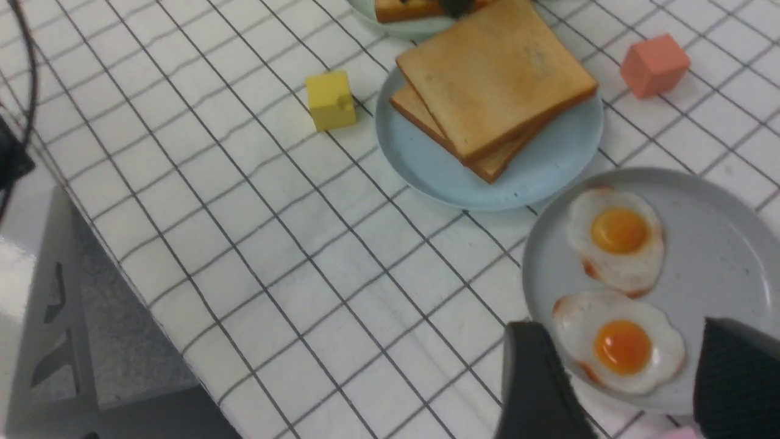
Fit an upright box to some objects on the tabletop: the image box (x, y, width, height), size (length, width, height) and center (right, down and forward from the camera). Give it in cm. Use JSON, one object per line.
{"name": "pink cube", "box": [620, 34, 71, 65], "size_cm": [4.1, 3.8, 3.4], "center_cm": [22.0, -12.3, 46.3]}
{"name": "yellow cube", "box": [306, 71, 51, 61], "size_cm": [3.6, 3.4, 3.4], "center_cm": [-5.0, -10.0, 47.8]}

